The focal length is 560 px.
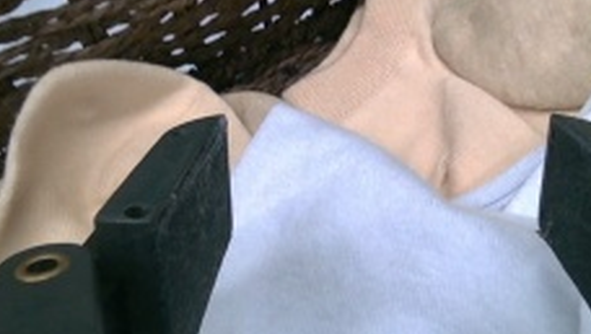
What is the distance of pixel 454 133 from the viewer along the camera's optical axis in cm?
16.3

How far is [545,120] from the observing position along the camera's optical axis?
0.525 ft

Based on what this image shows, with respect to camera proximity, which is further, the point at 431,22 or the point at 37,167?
the point at 431,22

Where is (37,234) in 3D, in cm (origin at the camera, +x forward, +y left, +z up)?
(14.3, 6.3, -1.6)

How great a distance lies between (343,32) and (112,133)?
8.6 centimetres

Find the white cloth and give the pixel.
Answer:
(377, 319)

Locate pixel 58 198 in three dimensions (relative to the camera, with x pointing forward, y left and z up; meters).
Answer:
(0.149, 0.061, -0.008)

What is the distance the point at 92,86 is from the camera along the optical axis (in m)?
0.153

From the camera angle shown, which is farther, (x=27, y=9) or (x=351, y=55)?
(x=351, y=55)

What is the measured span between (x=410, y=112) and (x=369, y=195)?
4.7 cm

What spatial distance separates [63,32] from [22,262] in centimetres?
9.6

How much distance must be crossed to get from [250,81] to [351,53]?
35 millimetres

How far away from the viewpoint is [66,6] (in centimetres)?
14.6

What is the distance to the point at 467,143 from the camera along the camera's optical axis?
0.160 metres

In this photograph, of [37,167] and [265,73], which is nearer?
[37,167]

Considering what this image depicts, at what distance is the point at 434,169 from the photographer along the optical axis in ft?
0.537

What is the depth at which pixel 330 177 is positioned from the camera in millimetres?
138

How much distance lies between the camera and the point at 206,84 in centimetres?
18.7
